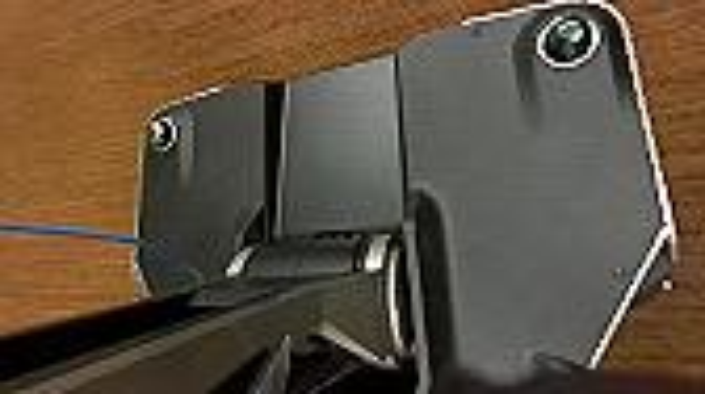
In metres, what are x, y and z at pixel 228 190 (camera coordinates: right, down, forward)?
(-0.168, -0.009, 0.518)

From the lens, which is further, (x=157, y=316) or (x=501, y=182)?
(x=501, y=182)

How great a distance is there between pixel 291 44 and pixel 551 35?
0.536m

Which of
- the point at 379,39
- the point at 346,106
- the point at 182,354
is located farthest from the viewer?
the point at 379,39

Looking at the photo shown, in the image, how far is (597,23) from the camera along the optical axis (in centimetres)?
37.5

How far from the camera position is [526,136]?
38.8 cm

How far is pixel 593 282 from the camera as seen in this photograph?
0.347 meters

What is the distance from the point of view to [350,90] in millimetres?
508

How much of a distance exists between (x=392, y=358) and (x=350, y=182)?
0.729 feet

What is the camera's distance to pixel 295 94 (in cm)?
54.1

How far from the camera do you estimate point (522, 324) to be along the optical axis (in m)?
0.359

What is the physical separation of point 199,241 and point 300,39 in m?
0.470

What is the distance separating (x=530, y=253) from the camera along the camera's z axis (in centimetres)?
37.0

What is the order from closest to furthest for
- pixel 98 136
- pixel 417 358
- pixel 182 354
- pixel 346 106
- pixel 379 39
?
1. pixel 182 354
2. pixel 417 358
3. pixel 346 106
4. pixel 379 39
5. pixel 98 136

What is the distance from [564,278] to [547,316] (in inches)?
1.53

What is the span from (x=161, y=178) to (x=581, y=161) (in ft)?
1.789

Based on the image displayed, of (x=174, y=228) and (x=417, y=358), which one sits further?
(x=174, y=228)

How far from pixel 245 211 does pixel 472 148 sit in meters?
0.294

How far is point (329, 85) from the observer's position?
0.522m

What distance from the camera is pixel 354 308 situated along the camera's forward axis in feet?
0.914

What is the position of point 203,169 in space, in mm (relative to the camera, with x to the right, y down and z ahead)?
(-211, -39, 541)

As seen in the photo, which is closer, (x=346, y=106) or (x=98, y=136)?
(x=346, y=106)

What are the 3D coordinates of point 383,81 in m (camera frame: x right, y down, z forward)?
(0.042, -0.149, 0.490)
